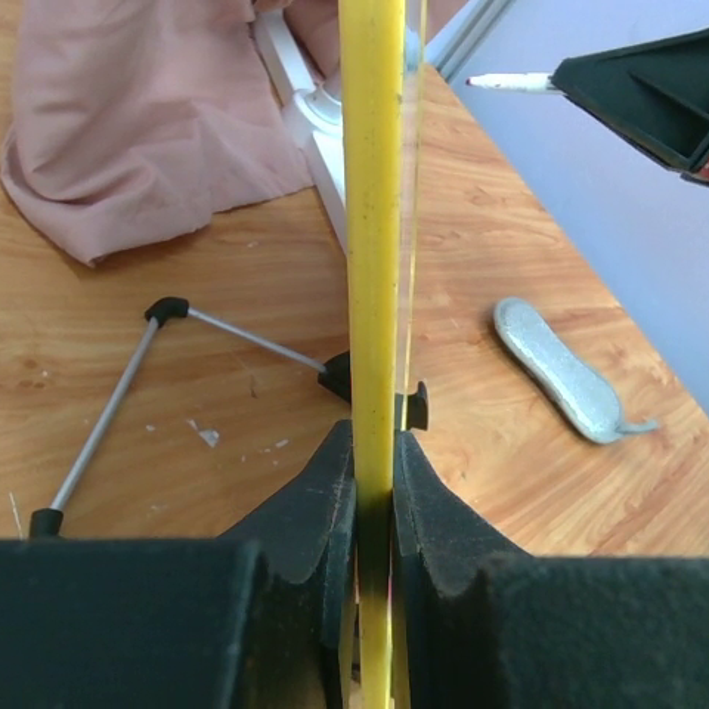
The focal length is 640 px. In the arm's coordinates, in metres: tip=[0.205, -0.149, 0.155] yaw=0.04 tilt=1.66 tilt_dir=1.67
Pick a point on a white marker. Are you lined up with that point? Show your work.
White marker: pixel (532, 81)
Spot straight below the gripper: (150, 652)
Gap right in the picture ≈ 0.067 m
Gap up in the picture ≈ 0.239 m
Picture right, in the arm's axes = (cos(yaw), sin(yaw)) = (cos(0.04), sin(0.04)) = (0.999, 0.040)
Picture up, in the arm's axes = (-sin(yaw), cos(yaw)) = (-0.040, 0.999)
Move = gap right · picture right + gap up · picture up = 0.067 · (0.999, 0.040) + 0.239 · (-0.040, 0.999) = (0.057, 0.241) m
Target = tip + move = (0.205, -0.149) + (0.057, 0.241) = (0.262, 0.092) m
Distance to move = √(0.057² + 0.241²) = 0.248 m
Lined up (within 0.02 m)? 0.248 ≥ 0.02, so no
